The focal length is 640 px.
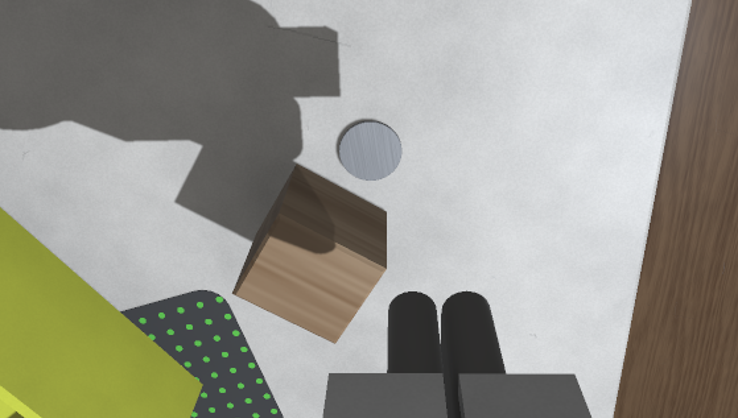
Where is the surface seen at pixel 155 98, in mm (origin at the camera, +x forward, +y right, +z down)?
(219, -74, -38)

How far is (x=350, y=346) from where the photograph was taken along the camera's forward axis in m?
0.262

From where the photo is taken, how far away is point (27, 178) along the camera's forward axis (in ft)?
0.766

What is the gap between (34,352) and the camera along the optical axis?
21.4cm

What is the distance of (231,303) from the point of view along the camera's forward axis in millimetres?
255

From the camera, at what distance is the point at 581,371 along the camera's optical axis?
26.5 centimetres

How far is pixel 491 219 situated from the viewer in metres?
0.236

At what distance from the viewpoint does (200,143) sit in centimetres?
22.6

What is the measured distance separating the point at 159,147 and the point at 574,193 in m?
0.150

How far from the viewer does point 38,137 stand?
227 mm

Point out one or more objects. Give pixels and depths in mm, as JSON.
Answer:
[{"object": "coin", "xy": [370, 150], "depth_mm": 224}, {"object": "block", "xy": [316, 255], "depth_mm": 195}]

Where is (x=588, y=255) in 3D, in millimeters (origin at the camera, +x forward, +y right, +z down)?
(242, 83, 17)
